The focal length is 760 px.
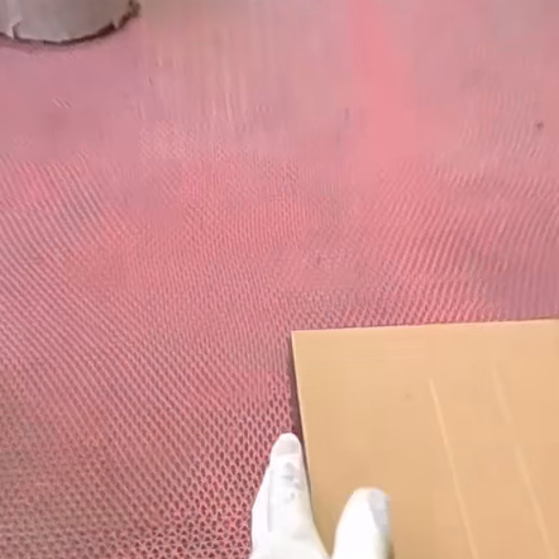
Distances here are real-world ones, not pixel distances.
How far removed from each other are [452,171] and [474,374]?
0.283 meters

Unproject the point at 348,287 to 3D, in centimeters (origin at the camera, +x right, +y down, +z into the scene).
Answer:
(5.4, 0.8, 61.4)

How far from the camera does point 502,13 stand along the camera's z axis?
2.782 ft

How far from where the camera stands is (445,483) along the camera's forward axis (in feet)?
1.375

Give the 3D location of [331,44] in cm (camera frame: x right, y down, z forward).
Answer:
(5.3, -23.6, 82.2)

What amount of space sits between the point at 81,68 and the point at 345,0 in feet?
0.974

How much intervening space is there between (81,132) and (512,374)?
0.439m

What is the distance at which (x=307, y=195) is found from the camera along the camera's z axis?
0.673 m

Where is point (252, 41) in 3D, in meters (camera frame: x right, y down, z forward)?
(-0.029, -0.242, 0.825)

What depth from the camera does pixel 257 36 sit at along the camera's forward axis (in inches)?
32.71

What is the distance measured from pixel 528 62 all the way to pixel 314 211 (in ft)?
0.982

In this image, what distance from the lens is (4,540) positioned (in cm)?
45.7

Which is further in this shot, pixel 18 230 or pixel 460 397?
pixel 18 230

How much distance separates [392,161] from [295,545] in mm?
425

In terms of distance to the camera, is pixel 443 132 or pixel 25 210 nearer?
pixel 25 210

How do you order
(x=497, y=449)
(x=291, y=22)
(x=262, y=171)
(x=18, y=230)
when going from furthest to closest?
(x=291, y=22)
(x=262, y=171)
(x=18, y=230)
(x=497, y=449)

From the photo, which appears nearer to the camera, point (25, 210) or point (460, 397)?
point (460, 397)

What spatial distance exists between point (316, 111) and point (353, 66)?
82 millimetres

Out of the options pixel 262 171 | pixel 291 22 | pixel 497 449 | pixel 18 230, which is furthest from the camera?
pixel 291 22

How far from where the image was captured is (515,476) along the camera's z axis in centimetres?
42.5

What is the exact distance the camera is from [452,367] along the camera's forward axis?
46.9 centimetres

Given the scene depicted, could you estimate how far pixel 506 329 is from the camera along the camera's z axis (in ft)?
1.622

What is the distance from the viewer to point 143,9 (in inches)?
33.24
